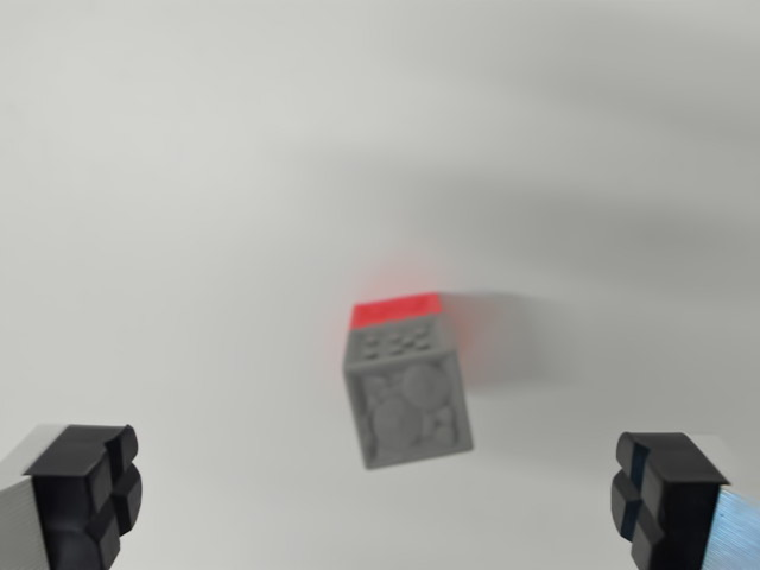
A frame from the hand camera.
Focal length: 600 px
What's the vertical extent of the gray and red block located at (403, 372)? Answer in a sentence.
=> As it sits, the gray and red block located at (403, 372) is 104 millimeters tall.
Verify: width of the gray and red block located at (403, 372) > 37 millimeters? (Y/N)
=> Y
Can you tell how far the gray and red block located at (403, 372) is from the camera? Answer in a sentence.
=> The camera sees the gray and red block located at (403, 372) at a depth of 277 millimeters.
